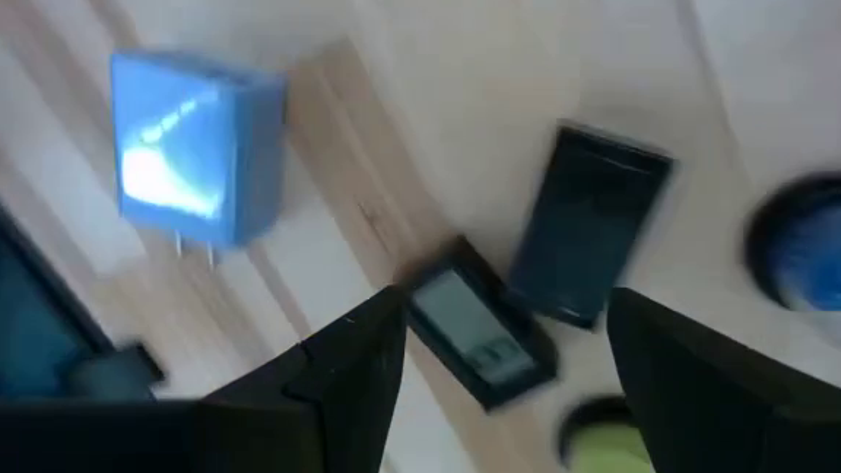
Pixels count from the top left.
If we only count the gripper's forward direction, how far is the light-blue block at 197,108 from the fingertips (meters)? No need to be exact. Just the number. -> 0.04
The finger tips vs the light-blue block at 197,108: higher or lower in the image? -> Lower
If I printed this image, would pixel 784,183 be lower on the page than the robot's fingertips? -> No
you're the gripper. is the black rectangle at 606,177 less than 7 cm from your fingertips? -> Yes
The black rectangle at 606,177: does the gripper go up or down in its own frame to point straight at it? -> up
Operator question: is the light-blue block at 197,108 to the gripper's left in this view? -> Yes
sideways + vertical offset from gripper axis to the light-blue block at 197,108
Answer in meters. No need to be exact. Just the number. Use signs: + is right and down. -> (-0.09, -0.04)
